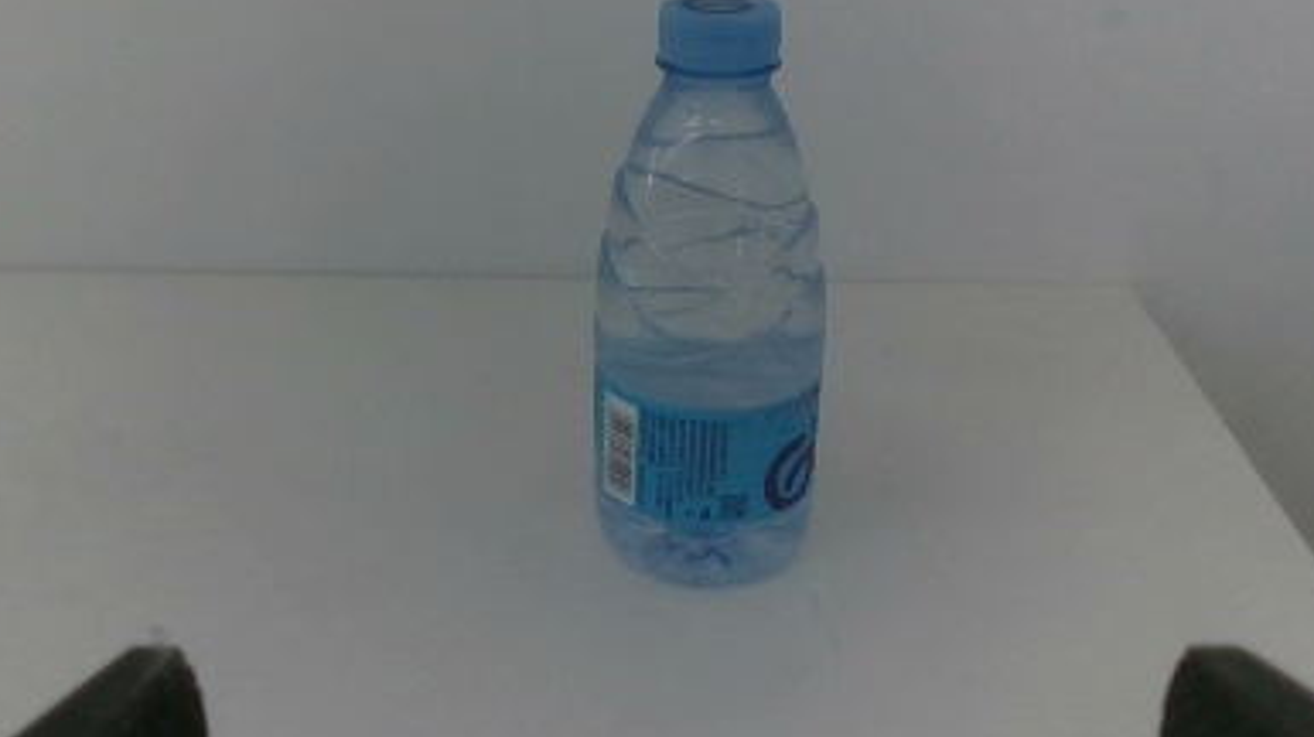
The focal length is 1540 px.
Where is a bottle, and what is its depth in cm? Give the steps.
Location: (711, 312)
Opposite edges: (598, 290), (824, 290)
Size in pixels = 824 − 598 = 226 px
Actual size ≈ 6.2 cm
Depth = focal length × actual size ÷ size in pixels = 1540 × 6.2 ÷ 226 = 42.2 cm
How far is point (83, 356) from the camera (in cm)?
56.8
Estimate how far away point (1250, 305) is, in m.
0.655
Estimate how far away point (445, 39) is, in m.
0.610
